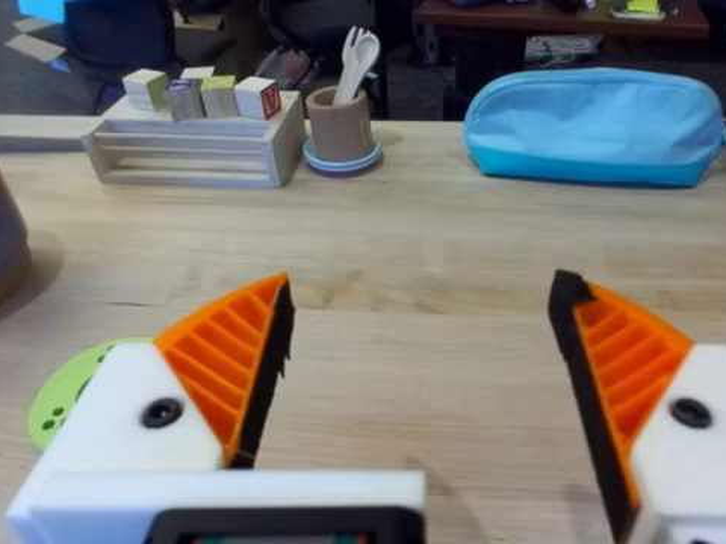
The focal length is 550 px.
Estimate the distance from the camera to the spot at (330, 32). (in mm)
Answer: 2288 mm
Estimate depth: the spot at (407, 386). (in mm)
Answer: 352 mm
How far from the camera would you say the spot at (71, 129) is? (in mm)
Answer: 671 mm
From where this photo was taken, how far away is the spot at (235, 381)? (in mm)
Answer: 141 mm
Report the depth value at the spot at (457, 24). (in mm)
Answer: 1311 mm
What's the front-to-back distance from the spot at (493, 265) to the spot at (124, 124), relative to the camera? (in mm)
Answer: 125 mm
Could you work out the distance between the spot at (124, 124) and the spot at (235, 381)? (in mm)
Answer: 493 mm
